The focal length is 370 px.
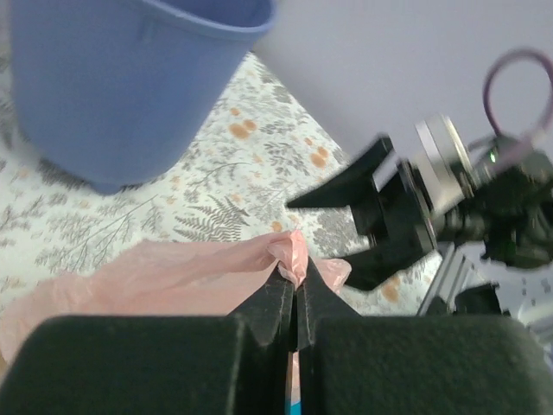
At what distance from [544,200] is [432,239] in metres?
0.15

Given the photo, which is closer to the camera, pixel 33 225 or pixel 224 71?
pixel 224 71

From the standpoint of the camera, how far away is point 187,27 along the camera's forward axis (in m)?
0.30

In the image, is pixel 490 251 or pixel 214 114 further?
pixel 214 114

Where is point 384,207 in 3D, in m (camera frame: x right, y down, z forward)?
(0.103, 0.000, 0.346)

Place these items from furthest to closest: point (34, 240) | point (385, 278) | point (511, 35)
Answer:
point (511, 35), point (34, 240), point (385, 278)

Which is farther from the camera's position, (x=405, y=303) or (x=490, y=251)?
(x=405, y=303)

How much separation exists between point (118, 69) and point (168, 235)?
22.8 centimetres

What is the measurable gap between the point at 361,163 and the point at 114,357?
0.34 meters

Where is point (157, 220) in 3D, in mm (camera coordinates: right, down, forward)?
(-155, 18, 501)

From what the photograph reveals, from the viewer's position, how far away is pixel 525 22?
0.64 m

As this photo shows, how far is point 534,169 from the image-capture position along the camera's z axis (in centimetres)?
29.9

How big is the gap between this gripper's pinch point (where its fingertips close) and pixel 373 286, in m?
0.22

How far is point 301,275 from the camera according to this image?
0.12 m

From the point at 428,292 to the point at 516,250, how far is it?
39.0 centimetres

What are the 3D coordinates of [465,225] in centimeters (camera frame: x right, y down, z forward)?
(17.9, 1.7, 33.9)

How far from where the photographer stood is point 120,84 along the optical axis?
0.34 meters

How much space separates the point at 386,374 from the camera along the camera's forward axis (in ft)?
0.10

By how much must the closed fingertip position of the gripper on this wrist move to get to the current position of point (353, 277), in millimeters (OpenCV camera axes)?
(65, 46, 197)

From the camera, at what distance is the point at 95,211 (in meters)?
0.47

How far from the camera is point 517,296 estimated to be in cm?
51.7

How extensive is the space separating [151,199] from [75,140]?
13.3cm

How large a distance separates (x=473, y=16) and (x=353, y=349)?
0.84m

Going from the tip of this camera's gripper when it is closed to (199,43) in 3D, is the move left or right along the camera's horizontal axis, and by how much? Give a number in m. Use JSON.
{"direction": "left", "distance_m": 0.074}

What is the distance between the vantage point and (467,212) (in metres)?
0.34

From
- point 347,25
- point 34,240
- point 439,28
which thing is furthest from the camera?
point 347,25

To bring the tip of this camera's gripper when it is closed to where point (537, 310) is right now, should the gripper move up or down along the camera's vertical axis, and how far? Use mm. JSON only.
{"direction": "down", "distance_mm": 126}
